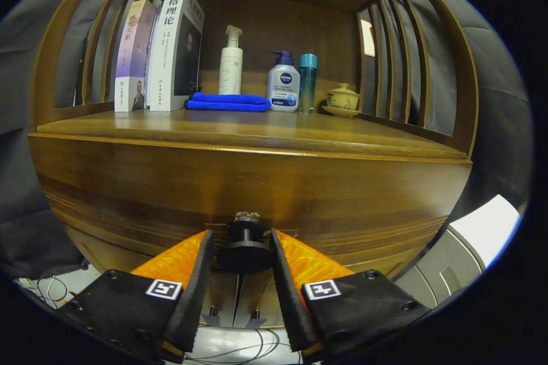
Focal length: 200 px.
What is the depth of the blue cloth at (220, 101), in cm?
32.6
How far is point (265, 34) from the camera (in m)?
0.41
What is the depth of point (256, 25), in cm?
40.2
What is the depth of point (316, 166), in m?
0.12
